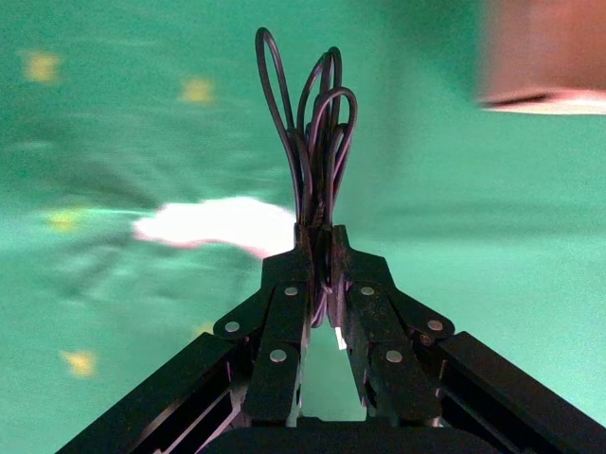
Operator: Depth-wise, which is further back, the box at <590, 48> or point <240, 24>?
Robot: box at <590, 48>
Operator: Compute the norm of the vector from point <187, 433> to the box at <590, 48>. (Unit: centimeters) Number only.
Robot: 29.9
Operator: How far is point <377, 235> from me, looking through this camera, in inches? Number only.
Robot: 9.4
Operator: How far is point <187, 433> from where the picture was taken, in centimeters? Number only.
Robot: 8.1
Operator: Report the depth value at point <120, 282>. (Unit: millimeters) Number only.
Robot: 208
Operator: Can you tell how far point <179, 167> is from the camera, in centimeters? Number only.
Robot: 20.6
